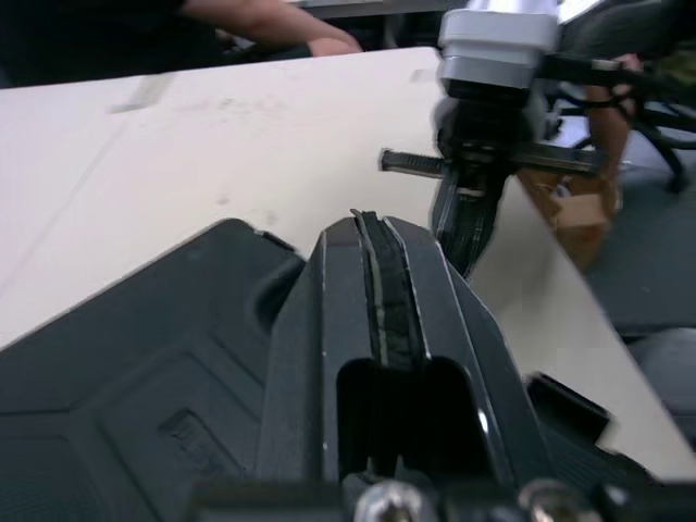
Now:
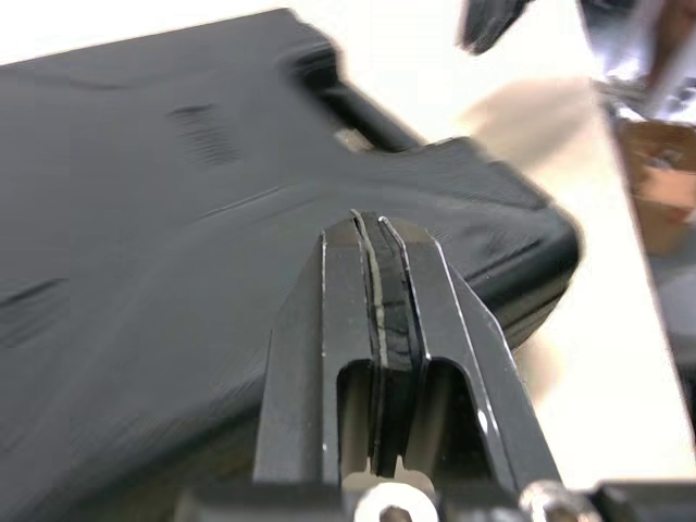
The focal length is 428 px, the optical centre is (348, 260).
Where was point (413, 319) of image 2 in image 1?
on the gripper
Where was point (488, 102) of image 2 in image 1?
hidden
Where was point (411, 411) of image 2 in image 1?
on the gripper
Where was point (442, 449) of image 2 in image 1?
on the gripper
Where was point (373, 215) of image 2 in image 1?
on the gripper
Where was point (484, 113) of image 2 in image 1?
hidden
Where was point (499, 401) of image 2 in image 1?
on the gripper
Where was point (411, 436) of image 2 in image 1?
on the gripper
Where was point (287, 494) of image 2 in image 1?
on the gripper
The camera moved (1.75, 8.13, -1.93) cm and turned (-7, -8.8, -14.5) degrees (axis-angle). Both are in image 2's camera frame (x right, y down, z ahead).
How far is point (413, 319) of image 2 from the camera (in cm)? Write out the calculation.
In image 1: it moves with the camera, so can't triangulate
Depth by eye ≈ 6.2 cm
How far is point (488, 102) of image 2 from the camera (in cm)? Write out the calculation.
In image 1: hidden, so can't triangulate
Depth by eye ≈ 32.6 cm
